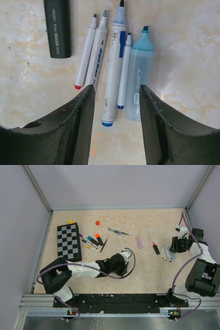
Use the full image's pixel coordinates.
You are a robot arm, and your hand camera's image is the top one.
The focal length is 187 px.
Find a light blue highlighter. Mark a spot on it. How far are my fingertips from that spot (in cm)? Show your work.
Where the fingertips would meet: at (117, 88), depth ≈ 14.9 cm
Light blue highlighter: at (140, 70), depth ≈ 19.4 cm
Forward = object depth - fingertip depth = 19.4 - 14.9 = 4.5 cm
Right of the fingertips ≈ 2.2 cm
Down from the fingertips ≈ -1.3 cm
Distance = sqrt(forward^2 + right^2 + down^2) = sqrt(4.5^2 + 2.2^2 + (-1.3)^2) = 5.2 cm
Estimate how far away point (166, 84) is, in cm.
20.6
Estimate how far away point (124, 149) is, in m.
0.23
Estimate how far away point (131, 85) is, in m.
0.20
